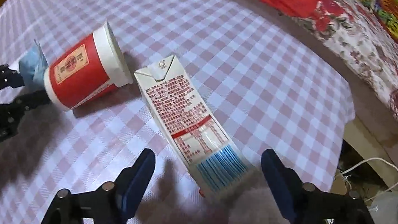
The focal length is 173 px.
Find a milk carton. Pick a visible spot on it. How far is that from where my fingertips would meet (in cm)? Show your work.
Where the fingertips would meet: at (208, 153), depth ≈ 12.9 cm
Milk carton: at (189, 117), depth ≈ 11.5 cm
Forward = object depth - fingertip depth = 11.5 - 12.9 = -1.4 cm
Right of the fingertips ≈ -1.3 cm
Down from the fingertips ≈ -2.9 cm
Total distance = √(forward² + right² + down²) = √((-1.4)² + (-1.3)² + (-2.9)²) = 3.5 cm
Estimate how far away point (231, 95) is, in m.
0.186
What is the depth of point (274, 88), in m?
0.201
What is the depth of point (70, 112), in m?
0.146
